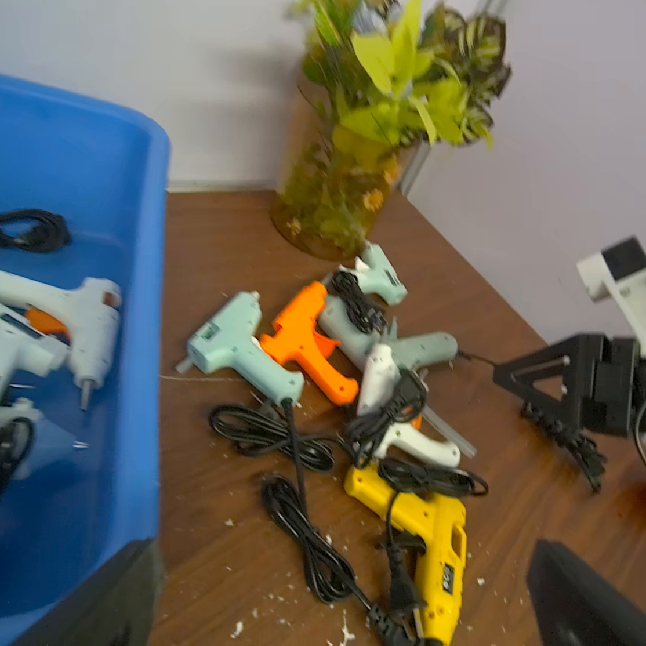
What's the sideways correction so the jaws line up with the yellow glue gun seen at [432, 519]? right: 3.2 inches
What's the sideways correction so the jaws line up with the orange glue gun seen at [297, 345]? left: 1.6 inches
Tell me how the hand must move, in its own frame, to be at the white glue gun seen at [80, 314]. left: 8.4 inches, down: 1.9 inches, forward: 9.0 inches
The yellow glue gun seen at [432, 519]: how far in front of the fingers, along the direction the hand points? around 6.5 inches
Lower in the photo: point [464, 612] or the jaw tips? point [464, 612]
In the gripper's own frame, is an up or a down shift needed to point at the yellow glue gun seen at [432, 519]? down
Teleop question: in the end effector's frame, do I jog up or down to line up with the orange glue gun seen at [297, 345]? down
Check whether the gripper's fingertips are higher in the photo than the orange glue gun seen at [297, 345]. no
